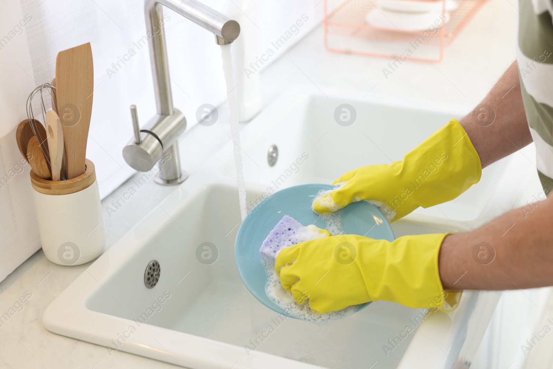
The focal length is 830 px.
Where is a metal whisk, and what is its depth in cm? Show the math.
Position in the image: (43, 111)
Edge pixels: (37, 85), (62, 178)
Size in pixels = √((62 - 37)² + (178 - 85)²) = 96 px
Real size ≈ 13.4 cm
Distance from the camera = focal length × real size / size in pixels = 830 × 13.4 / 96 = 115.9 cm
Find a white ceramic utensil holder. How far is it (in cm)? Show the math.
Position in the image: (69, 217)
Edge pixels: (63, 181), (77, 264)
Size in pixels = √((77 - 63)² + (264 - 181)²) = 84 px
Real size ≈ 11.8 cm
Distance from the camera = focal length × real size / size in pixels = 830 × 11.8 / 84 = 116.6 cm
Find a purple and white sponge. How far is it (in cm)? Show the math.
Position in the image: (288, 237)
Edge pixels: (259, 249), (316, 226)
Size in pixels = √((316 - 259)² + (249 - 226)²) = 61 px
Real size ≈ 8.8 cm
Distance from the camera = focal length × real size / size in pixels = 830 × 8.8 / 61 = 119.7 cm
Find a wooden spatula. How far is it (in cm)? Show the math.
Position in the image: (75, 103)
Edge pixels: (73, 177), (75, 47)
Size in pixels = √((75 - 73)² + (177 - 47)²) = 130 px
Real size ≈ 17.7 cm
Distance from the camera = focal length × real size / size in pixels = 830 × 17.7 / 130 = 113.0 cm
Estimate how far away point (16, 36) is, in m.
1.134
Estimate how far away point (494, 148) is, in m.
1.224
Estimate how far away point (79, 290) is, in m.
1.140
